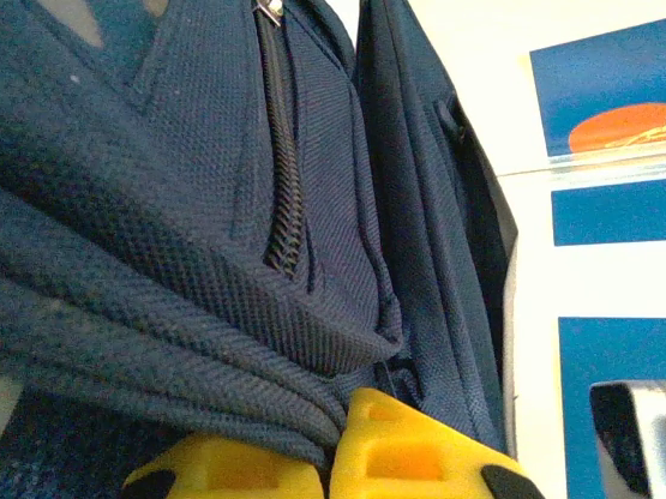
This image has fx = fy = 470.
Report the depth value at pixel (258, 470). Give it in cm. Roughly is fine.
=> 6 cm.
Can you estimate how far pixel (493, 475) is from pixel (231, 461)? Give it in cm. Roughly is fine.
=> 4 cm.
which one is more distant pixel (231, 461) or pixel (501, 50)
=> Pixel (501, 50).
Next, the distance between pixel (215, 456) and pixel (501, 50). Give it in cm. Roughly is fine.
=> 60 cm.
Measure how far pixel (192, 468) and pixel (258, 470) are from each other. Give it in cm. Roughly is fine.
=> 1 cm.
